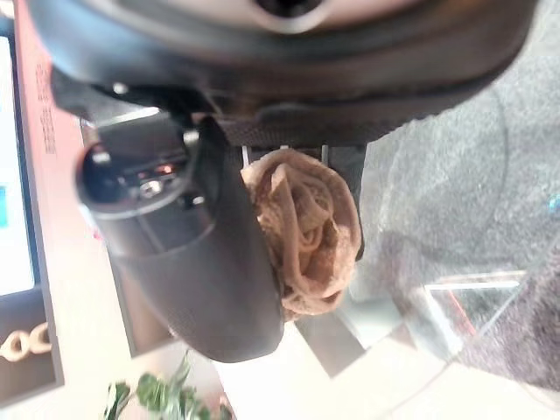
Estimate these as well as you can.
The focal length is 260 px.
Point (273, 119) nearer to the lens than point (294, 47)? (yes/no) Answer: no
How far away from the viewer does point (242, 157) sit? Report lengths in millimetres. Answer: I'd estimate 99 millimetres.
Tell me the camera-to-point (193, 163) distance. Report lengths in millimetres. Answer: 61 millimetres.
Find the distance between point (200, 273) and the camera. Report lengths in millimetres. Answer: It's 72 millimetres away.
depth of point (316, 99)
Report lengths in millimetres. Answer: That's 60 millimetres.
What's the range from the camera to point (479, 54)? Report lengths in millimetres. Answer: I'd estimate 47 millimetres.
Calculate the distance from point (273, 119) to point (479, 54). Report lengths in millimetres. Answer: Estimated: 44 millimetres.
